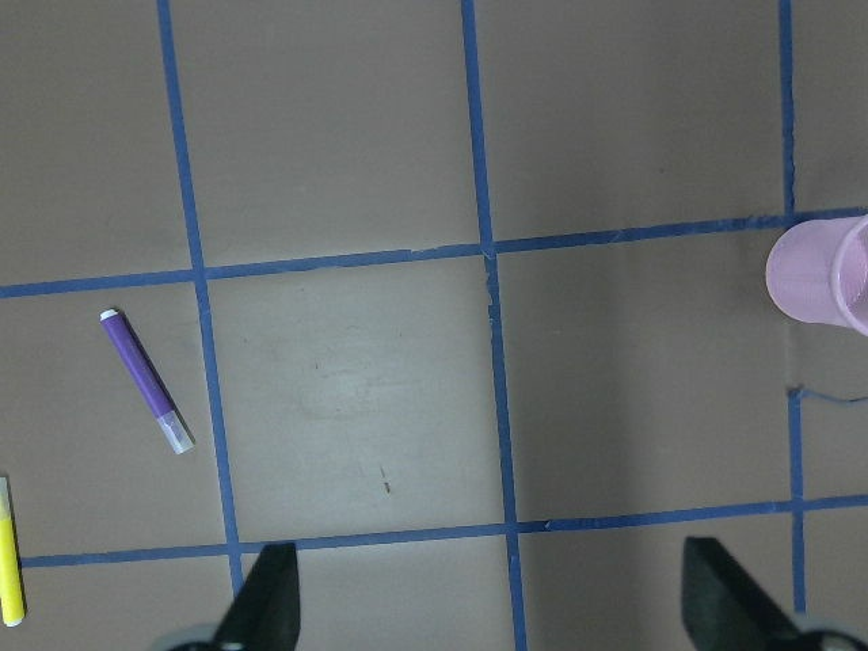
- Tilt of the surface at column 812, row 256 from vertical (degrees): 1
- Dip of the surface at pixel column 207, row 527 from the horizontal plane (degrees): 0
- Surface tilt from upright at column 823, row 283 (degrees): 3
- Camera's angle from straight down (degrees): 7
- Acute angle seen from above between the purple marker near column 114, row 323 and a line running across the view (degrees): 64
